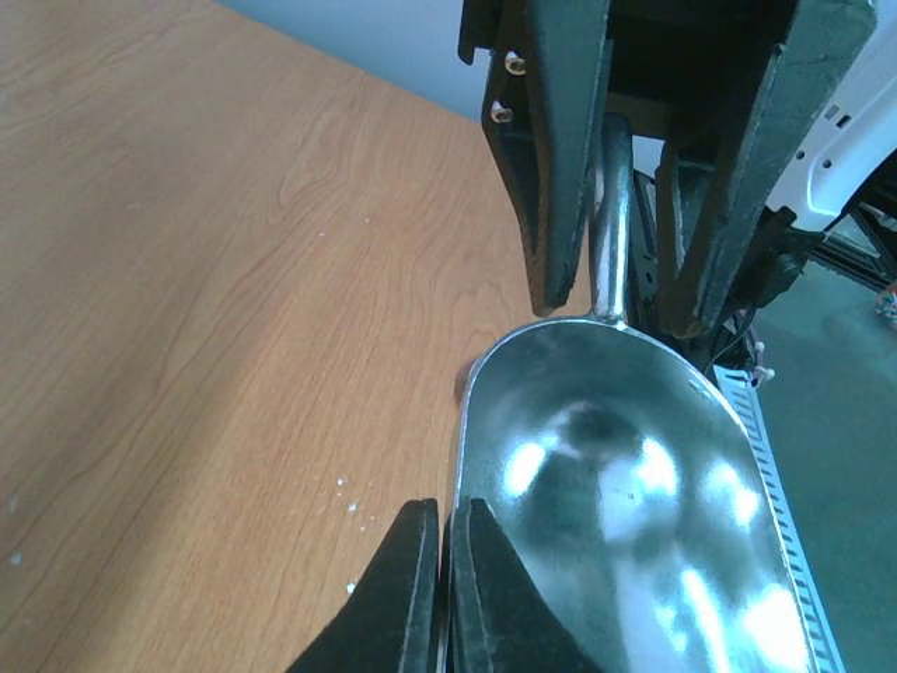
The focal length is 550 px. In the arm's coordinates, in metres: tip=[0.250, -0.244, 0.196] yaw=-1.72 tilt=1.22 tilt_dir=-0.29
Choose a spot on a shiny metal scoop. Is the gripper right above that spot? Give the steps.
Shiny metal scoop: at (608, 459)
Going straight down, the gripper lands: below the image
Gap right in the image ~ 0.040 m
Gap up in the image ~ 0.024 m
Image right, in the arm's axes = (cos(yaw), sin(yaw)) = (cos(-1.72), sin(-1.72)) = (-0.149, -0.989)
Image up, in the arm's axes = (-sin(yaw), cos(yaw)) = (0.989, -0.149)
Move = gap right * image right + gap up * image up = 0.040 * (-0.149, -0.989) + 0.024 * (0.989, -0.149) = (0.018, -0.043) m
Goal = tip + move = (0.250, -0.244) + (0.018, -0.043) = (0.268, -0.287) m
Length of the move = sqrt(0.018**2 + (-0.043)**2) = 0.047 m
Lined up (within 0.02 m)? 0.047 >= 0.02, so no
